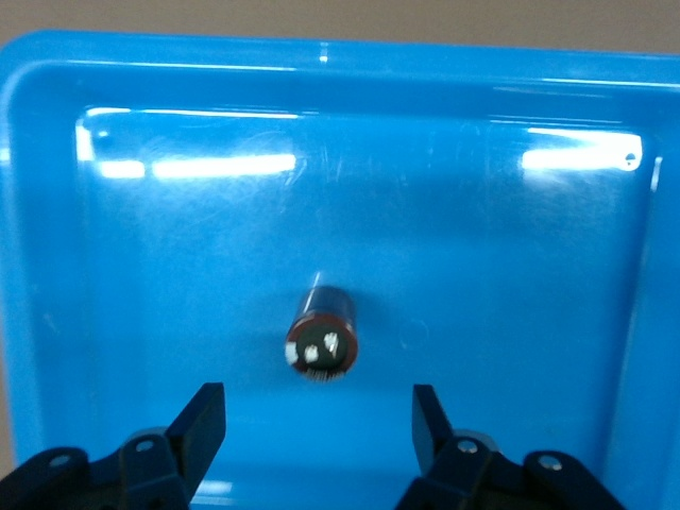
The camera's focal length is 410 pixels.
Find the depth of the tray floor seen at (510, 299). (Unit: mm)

213

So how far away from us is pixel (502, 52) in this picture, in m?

0.17

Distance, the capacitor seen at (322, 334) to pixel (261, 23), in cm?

15

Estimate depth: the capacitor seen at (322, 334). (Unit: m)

0.17

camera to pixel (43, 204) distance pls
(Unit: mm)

192

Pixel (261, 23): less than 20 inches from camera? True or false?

True.

